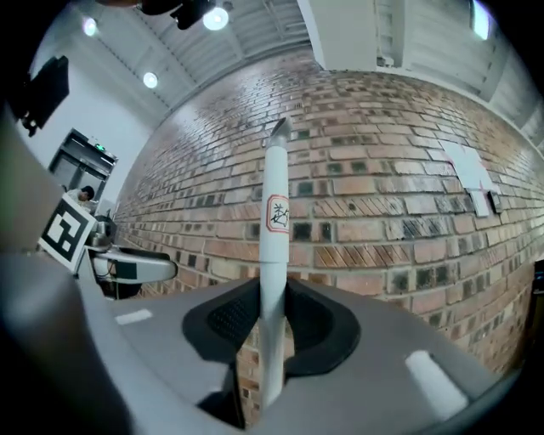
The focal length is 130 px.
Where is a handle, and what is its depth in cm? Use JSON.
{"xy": [274, 254], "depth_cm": 9.7}
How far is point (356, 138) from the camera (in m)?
0.350
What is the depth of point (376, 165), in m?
0.302
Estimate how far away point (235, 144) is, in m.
0.558
